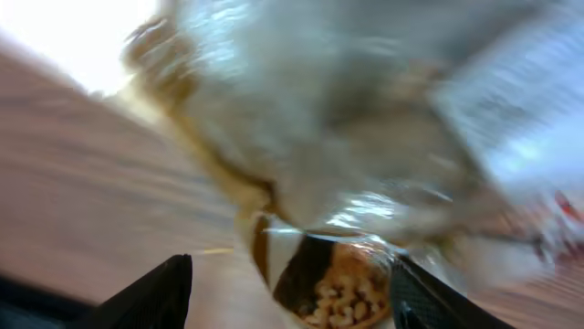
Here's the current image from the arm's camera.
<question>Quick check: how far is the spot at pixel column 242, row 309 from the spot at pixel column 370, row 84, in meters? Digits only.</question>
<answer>0.173</answer>
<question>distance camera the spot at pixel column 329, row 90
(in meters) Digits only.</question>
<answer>0.090</answer>
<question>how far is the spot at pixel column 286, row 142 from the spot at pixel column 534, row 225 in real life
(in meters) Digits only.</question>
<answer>0.097</answer>
